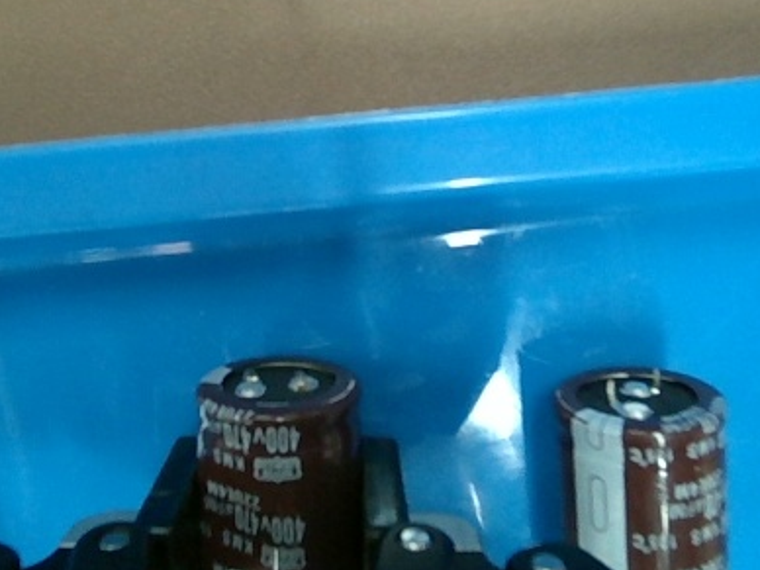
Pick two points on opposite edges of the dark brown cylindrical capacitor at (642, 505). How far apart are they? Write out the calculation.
True size ~ 2.6 cm
Edges: (569, 507), (725, 504)
Size in the image = sqrt((725 - 569)**2 + (507 - 504)**2) = 156 px
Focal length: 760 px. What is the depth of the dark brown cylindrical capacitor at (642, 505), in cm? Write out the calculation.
Distance = focal length * true size / size in the image = 760 * 2.6 / 156 = 12.7 cm
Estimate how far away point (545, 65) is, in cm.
14.8
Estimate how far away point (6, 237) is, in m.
0.121
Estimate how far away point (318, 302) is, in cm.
15.3
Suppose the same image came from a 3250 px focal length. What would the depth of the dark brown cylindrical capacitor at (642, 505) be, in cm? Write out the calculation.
Distance = focal length * true size / size in the image = 3250 * 2.6 / 156 = 54.2 cm
